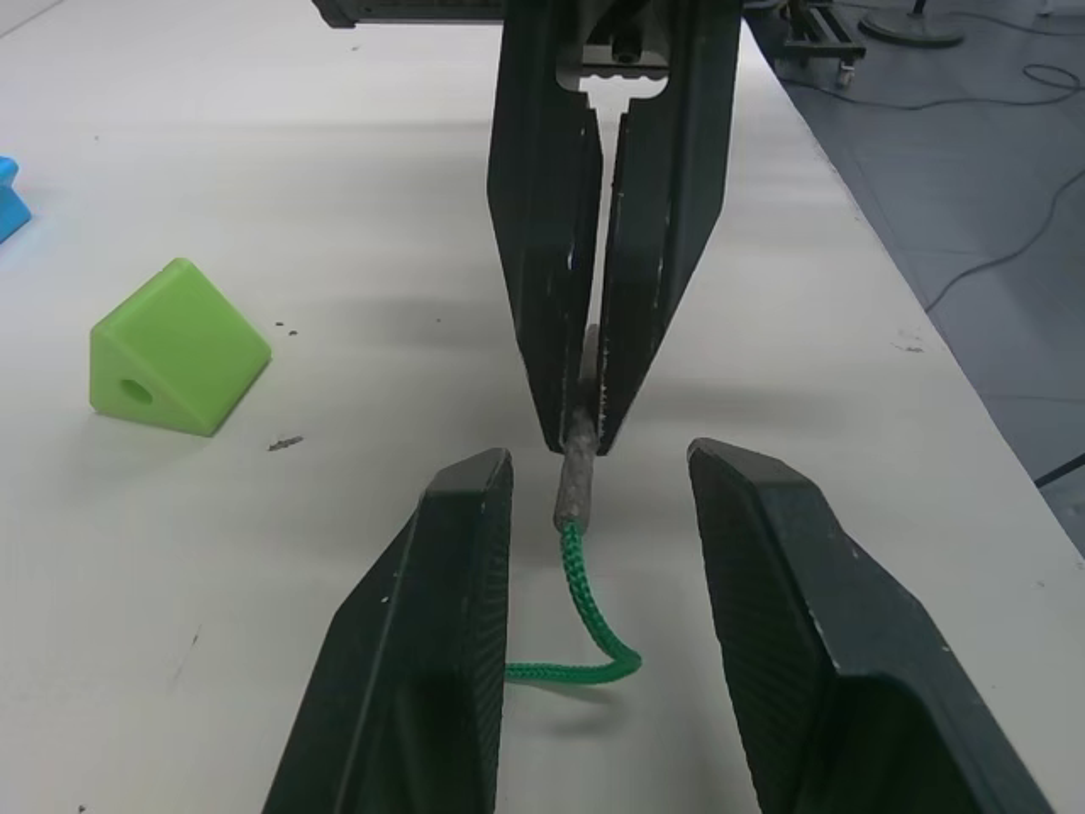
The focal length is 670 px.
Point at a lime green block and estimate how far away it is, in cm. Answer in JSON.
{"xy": [175, 355], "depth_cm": 14.6}
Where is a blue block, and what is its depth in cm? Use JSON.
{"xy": [12, 211], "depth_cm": 21.0}
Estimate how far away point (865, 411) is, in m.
0.16
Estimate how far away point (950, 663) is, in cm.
5.9
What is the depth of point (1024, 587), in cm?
12.3
